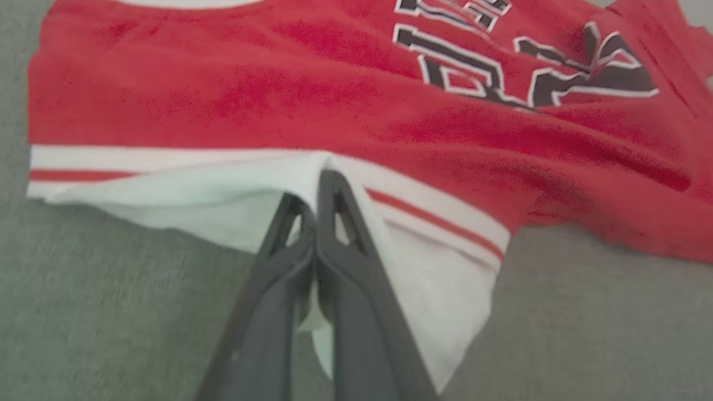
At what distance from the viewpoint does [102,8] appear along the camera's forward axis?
0.517 ft

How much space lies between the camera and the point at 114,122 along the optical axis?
142mm

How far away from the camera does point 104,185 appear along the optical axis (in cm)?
13.2

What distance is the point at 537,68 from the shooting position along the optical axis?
263 millimetres

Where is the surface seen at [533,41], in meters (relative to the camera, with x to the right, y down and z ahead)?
(0.109, -0.098, 0.288)

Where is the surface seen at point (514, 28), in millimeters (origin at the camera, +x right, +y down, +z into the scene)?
(98, -108, 290)

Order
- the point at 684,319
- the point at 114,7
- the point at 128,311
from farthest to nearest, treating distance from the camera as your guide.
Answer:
1. the point at 684,319
2. the point at 114,7
3. the point at 128,311

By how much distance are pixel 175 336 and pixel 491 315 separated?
117mm

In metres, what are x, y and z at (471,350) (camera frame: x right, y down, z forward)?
(0.042, 0.055, 0.177)

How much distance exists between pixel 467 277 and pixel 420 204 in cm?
3.1

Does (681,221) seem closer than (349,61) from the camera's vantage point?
No

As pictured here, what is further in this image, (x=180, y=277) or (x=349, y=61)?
(x=349, y=61)

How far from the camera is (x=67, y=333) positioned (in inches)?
4.79

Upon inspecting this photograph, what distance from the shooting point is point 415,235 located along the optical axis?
0.17m

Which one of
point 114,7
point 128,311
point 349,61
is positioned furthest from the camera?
point 349,61

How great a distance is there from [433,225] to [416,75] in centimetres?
7.6

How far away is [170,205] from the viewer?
13.4 cm

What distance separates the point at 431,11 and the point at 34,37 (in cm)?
18.1

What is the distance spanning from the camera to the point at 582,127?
22.2 centimetres

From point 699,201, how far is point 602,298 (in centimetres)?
9.5

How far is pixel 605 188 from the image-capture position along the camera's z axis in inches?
8.47

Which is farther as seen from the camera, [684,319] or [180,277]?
[684,319]

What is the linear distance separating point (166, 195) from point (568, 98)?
21.8 cm
